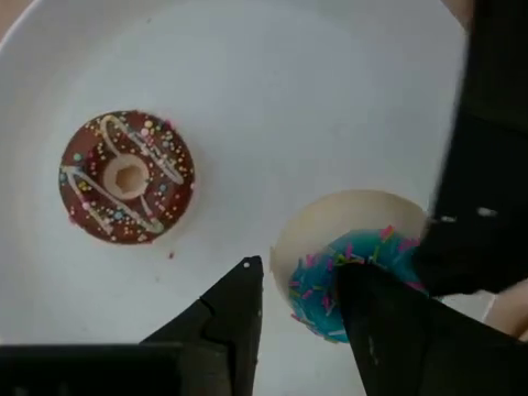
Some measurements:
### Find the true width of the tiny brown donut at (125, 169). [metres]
0.044 metres or so.

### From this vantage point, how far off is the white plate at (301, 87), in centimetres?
About 14.1 centimetres.

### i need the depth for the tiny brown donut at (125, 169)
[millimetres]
Roughly 124 millimetres from the viewpoint.

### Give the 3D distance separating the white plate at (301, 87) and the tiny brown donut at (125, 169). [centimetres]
approx 7.4 centimetres

